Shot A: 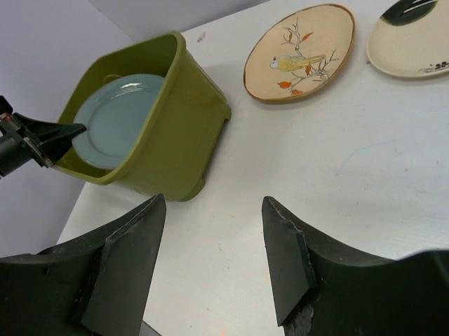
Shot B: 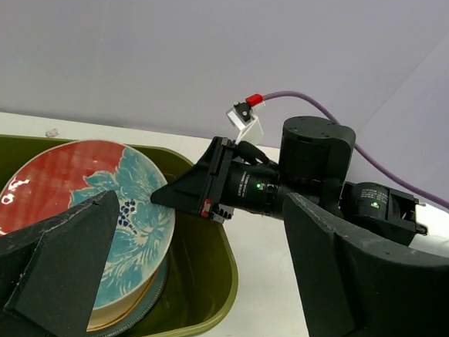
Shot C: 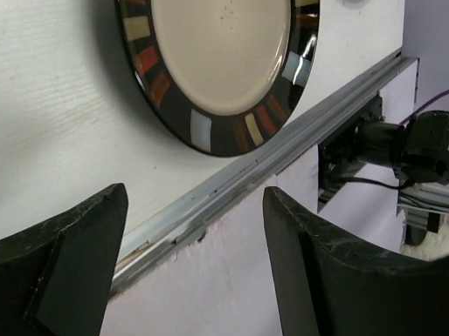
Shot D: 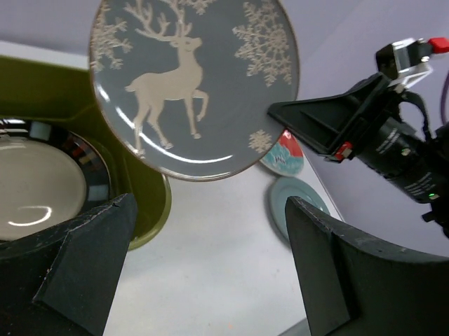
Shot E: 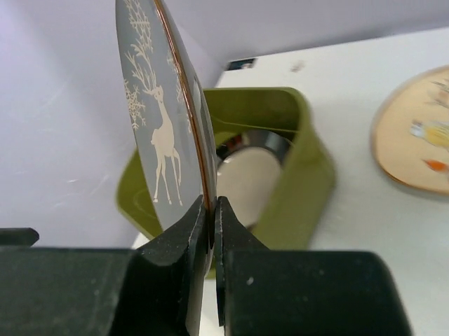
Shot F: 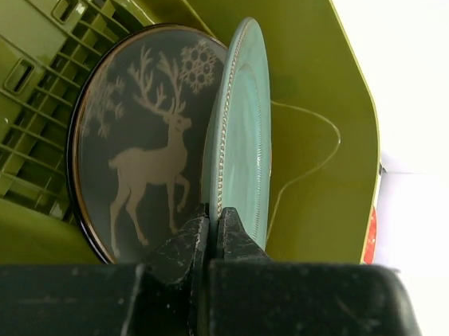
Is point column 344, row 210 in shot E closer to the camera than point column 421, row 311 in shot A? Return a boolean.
false
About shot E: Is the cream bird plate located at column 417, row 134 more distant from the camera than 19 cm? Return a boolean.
true
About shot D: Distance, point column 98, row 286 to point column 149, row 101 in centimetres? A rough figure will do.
20
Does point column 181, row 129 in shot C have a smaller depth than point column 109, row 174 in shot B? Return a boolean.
true
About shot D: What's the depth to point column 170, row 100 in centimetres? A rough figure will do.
28
